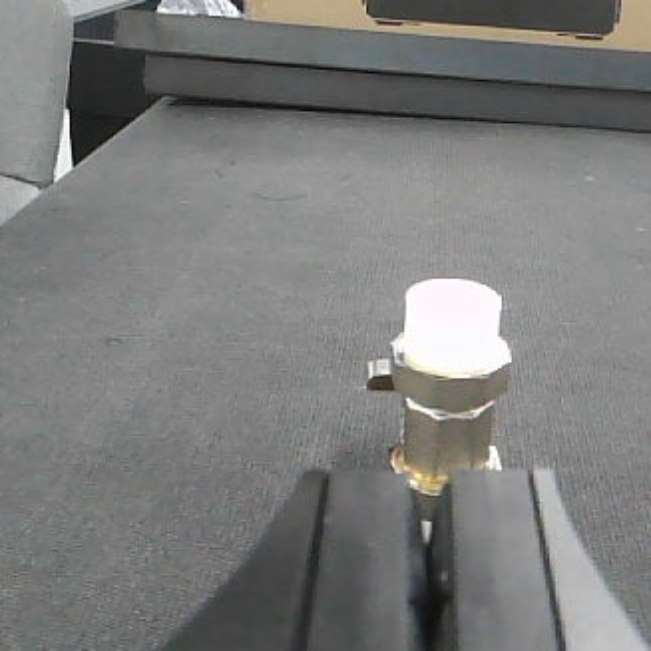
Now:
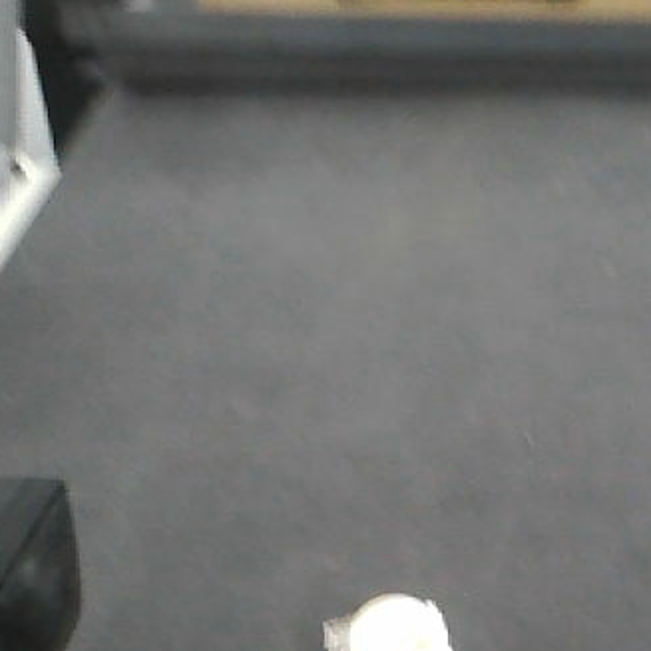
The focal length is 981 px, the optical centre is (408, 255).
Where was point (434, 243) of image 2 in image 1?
[466, 205]
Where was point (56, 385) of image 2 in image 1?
[85, 263]
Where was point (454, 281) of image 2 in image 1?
[486, 227]
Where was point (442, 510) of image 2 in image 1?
hidden
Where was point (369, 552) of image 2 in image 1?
hidden
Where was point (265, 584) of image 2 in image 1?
[292, 397]
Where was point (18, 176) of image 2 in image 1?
hidden
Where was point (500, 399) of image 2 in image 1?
[535, 299]
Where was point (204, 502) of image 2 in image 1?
[230, 342]
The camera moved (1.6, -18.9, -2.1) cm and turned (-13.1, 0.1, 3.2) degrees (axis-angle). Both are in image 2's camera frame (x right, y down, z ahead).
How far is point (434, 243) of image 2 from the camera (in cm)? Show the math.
In image 1: (466, 205)
Lens distortion: small
With the camera's turn undone = (466, 205) rotated by (13.1, -0.1, -3.2) degrees = (457, -30)
Parallax in y = -30 - 243 = -273 px
Pixels from centre = -30 - 255 = -285 px
Depth = (focal length * move down - pixels from centre * move ahead) / parallax = (981 * (-18.9) - (-285) * (-2.1)) / (-273) = (-18540.9 - 598.5) / (-273) = -19139.4 / (-273) = 70.1 cm
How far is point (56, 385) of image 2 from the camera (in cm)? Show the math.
In image 1: (85, 263)
Lens distortion: small
With the camera's turn undone = (85, 263) rotated by (13.1, -0.1, -3.2) degrees = (70, 54)
Parallax in y = 54 - 385 = -331 px
Pixels from centre = 54 - 255 = -201 px
Depth = (focal length * move down - pixels from centre * move ahead) / parallax = (981 * (-18.9) - (-201) * (-2.1)) / (-331) = (-18540.9 - 422.1) / (-331) = -18963 / (-331) = 57.3 cm
